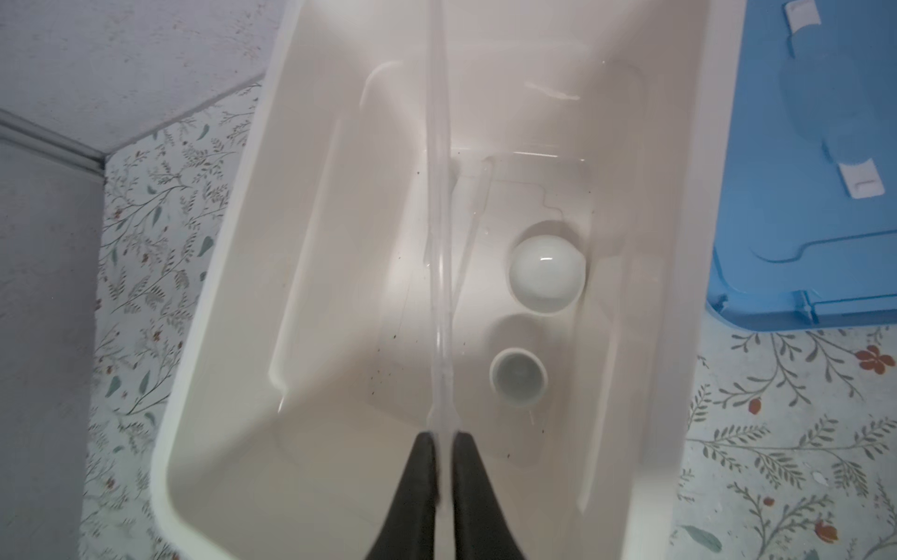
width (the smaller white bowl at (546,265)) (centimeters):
7
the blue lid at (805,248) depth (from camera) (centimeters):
24
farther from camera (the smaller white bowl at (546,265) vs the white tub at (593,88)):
smaller white bowl
